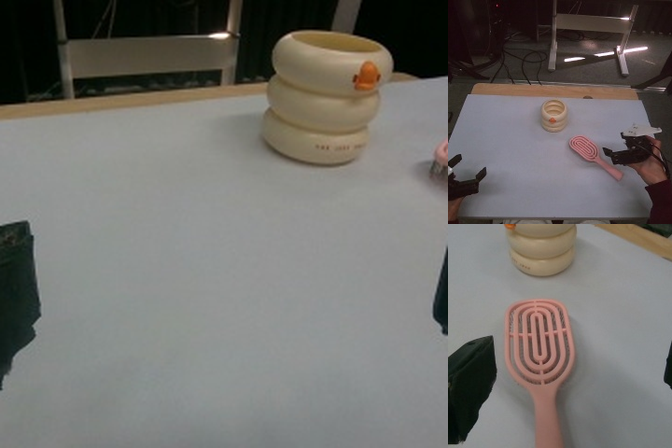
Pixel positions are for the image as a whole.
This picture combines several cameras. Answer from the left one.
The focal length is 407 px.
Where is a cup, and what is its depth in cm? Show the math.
Location: (325, 97)
Edges: (267, 88), (378, 106)
Apparent size = sqrt((378 - 267)^2 + (106 - 88)^2) = 112 px
Actual size: about 9.7 cm
Depth = focal length * actual size / apparent size = 407 * 9.7 / 112 = 35.2 cm
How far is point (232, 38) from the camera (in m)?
1.80
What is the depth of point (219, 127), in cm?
43.3
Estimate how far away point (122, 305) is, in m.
0.23
